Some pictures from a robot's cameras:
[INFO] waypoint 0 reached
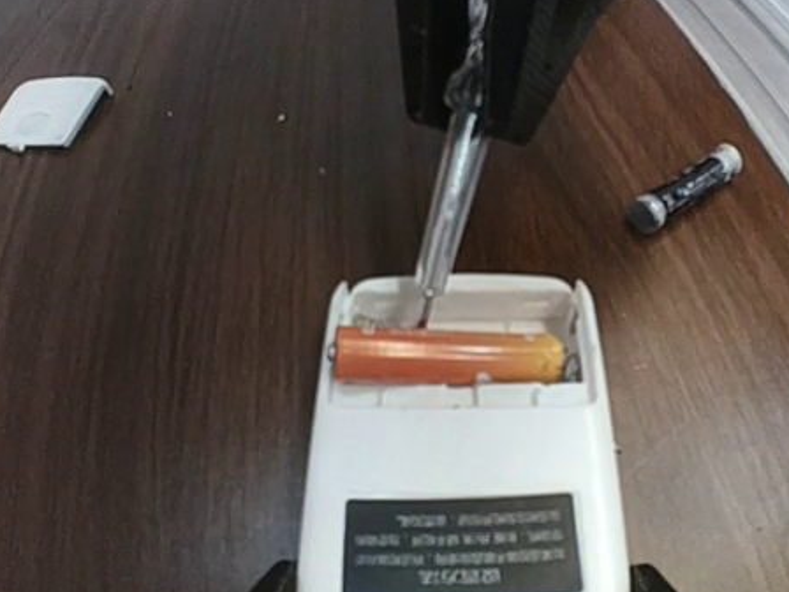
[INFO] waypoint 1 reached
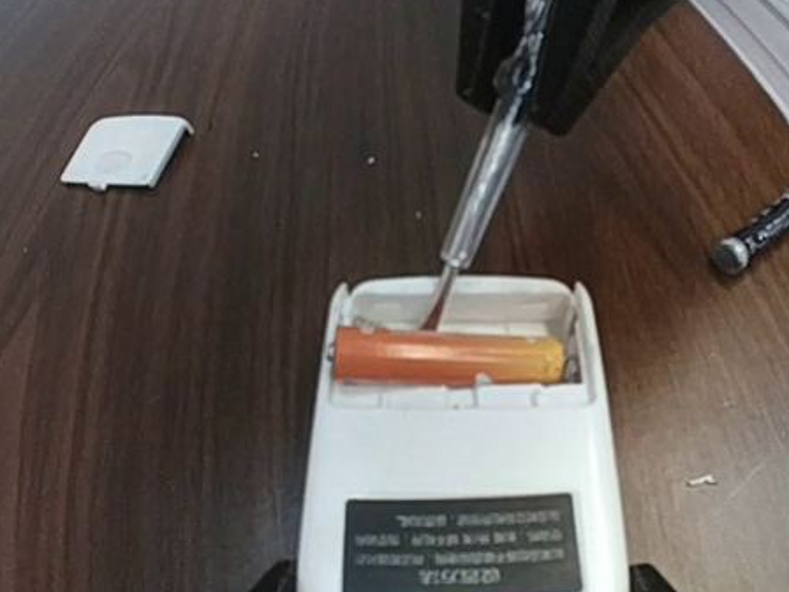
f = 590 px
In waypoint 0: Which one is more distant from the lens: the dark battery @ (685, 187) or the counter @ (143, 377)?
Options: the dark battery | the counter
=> the dark battery
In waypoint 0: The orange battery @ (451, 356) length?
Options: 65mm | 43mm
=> 43mm
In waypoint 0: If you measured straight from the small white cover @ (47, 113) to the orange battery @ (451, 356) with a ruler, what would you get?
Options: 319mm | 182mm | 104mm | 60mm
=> 182mm
